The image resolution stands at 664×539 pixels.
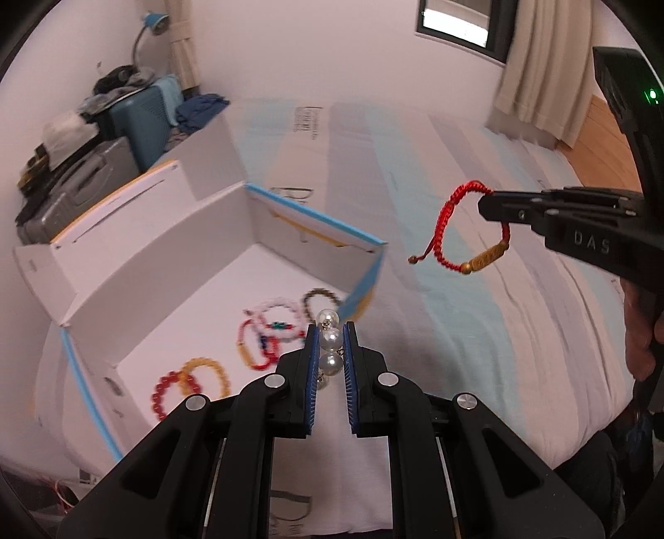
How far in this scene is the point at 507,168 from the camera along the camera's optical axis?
78.9 cm

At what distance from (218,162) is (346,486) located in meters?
0.79

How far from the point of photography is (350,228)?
0.956ft

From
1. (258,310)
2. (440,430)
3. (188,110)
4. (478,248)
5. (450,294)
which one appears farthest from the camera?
(188,110)

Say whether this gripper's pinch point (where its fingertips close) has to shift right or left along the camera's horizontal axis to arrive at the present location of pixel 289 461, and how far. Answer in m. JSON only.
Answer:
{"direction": "left", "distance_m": 0.043}

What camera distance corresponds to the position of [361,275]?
1.082 ft

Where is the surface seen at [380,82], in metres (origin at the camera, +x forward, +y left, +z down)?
(0.896, -0.229, -0.851)

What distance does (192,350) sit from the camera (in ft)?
0.97

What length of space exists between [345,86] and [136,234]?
1.02 m

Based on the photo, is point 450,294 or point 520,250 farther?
point 520,250

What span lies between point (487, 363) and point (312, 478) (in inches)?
11.26

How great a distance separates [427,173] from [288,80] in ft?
2.50

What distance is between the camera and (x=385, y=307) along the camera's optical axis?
1.201 ft

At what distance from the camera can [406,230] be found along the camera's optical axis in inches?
19.35

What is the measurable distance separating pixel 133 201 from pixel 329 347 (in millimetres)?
518

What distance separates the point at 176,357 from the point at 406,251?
413 mm

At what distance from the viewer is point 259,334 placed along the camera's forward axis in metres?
0.32

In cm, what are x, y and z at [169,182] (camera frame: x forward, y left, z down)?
(44.7, 34.6, -19.4)

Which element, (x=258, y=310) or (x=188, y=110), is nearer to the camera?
(x=258, y=310)

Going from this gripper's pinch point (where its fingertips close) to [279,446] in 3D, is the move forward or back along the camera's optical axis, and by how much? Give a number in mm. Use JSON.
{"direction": "forward", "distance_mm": 102}

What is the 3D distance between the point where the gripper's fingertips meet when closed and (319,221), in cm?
20.6

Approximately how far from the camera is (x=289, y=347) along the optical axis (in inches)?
12.23

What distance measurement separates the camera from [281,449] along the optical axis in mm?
230

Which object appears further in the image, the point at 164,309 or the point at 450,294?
the point at 450,294

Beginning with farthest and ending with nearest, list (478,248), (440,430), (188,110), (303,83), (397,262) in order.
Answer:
(303,83) > (188,110) > (478,248) > (397,262) > (440,430)

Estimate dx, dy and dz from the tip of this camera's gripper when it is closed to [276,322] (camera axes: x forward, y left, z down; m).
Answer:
(0.202, 0.071, 0.032)

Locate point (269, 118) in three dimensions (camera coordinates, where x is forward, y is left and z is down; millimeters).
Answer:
(828, 228, -588)
